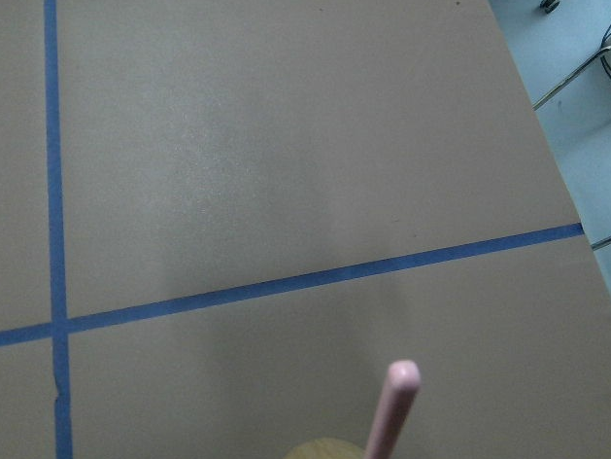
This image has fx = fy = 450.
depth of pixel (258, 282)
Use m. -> 0.325 m
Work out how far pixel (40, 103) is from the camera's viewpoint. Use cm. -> 35.4 cm
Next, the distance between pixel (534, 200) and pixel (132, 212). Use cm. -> 31.7 cm
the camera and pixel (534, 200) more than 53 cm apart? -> no
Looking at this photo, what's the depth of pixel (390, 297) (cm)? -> 33.0 cm
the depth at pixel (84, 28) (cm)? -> 37.9 cm
